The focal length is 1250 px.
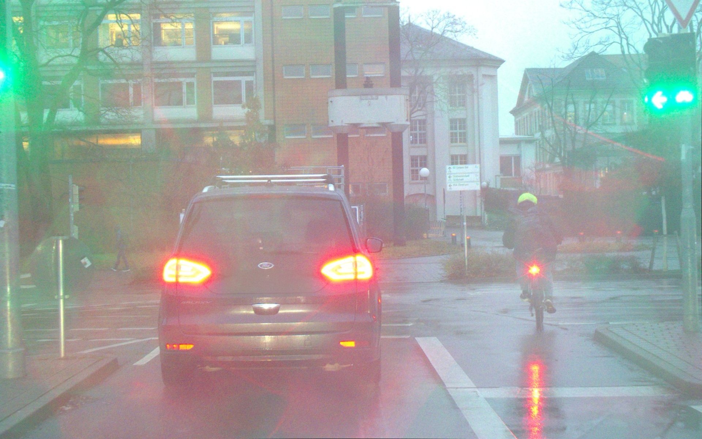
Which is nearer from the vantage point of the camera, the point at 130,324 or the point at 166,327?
the point at 166,327

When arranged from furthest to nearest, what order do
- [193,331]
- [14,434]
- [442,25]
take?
[442,25] → [193,331] → [14,434]

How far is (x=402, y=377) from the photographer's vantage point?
9.58 meters

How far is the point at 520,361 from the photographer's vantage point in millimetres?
10533

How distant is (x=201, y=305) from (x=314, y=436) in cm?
130

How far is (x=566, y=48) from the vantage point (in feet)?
44.6

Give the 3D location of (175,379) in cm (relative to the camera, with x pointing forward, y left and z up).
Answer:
(957, 132, -125)

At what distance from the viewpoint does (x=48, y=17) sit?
1048 centimetres

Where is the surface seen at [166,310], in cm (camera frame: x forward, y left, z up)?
(961, 139, -72)

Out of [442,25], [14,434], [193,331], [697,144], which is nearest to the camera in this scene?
[14,434]

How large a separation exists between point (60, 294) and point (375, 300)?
3399 millimetres

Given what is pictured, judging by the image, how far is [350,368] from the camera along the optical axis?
9.55 meters

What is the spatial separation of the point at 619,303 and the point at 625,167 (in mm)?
1128

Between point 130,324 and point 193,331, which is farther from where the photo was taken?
point 130,324

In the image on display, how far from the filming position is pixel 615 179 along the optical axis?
1036 centimetres

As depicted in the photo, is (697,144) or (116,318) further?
(697,144)

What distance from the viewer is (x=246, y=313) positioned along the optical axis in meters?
9.51

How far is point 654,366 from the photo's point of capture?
33.9ft

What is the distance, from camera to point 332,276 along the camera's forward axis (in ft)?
31.5

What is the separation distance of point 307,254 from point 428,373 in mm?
1301

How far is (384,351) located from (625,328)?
2146 millimetres

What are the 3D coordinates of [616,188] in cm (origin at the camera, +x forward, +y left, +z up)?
(1038, -222, 21)

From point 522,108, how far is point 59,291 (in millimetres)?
5618
